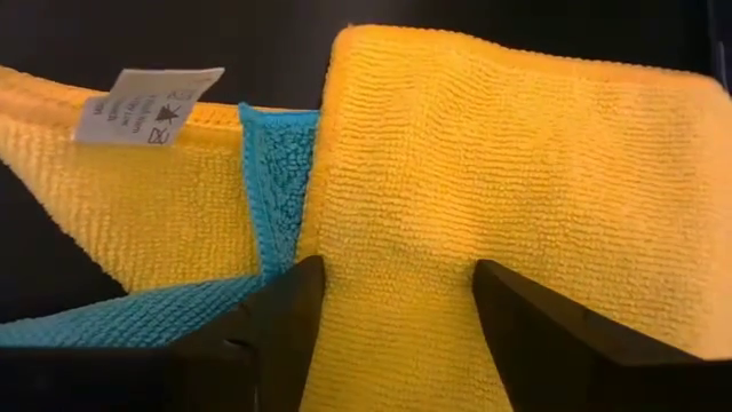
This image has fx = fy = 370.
1. Which lateral side of the fingertips, as seen in the photo, is the yellow cloth at (145, 201) on?
Left.
2. Gripper fingertips to the turquoise towel at (143, 319), straight line: more than 10 cm?
Nope.
3. Relative to where the turquoise towel at (143, 319) is in the frame, is the yellow cloth at (145, 201) up or down?
Up.
